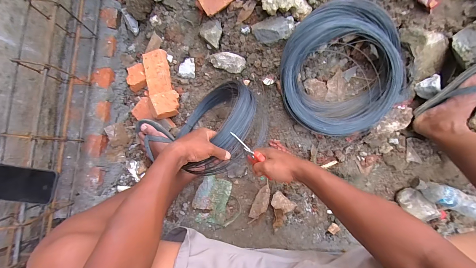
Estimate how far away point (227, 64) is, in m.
0.716
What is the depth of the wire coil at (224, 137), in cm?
66.2
